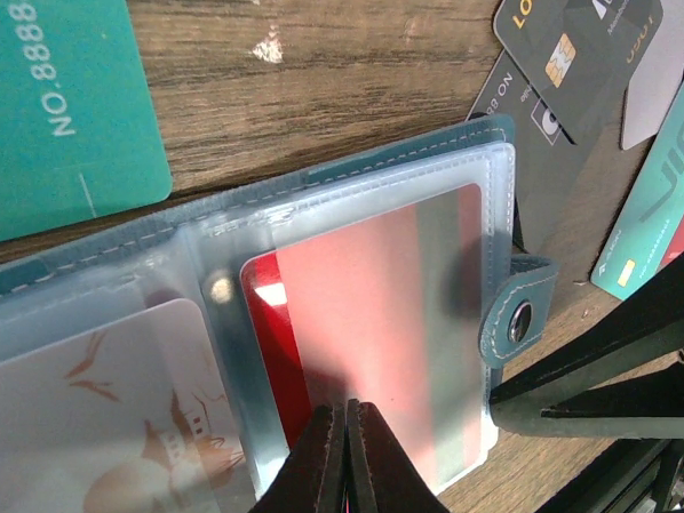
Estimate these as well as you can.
Point (567,376) is how far from the camera?
A: 4.5in B: 2.2in C: 9.1in D: 18.5in
Answer: A: 4.5in
What is the true 3D distance from point (187,422) to point (56,461)?
A: 1.5in B: 0.7in C: 0.3in
Answer: B: 0.7in
Estimate the true distance between point (172,480) and point (244,421). Use inches.
Answer: 0.6in
